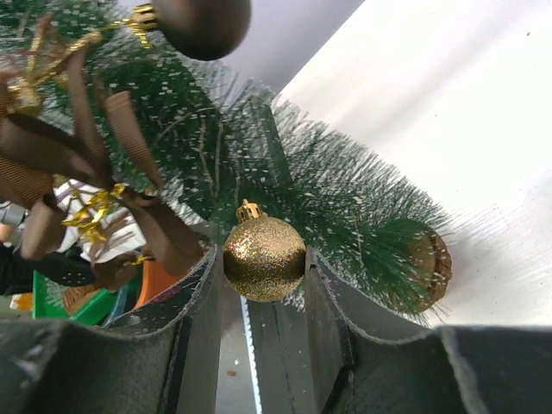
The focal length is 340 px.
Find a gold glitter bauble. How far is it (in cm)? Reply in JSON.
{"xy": [265, 250], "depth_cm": 14.2}
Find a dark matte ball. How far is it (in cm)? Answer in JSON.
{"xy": [203, 29], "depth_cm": 15.0}
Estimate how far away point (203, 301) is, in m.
0.09
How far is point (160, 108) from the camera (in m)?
0.18
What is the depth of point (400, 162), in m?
0.40
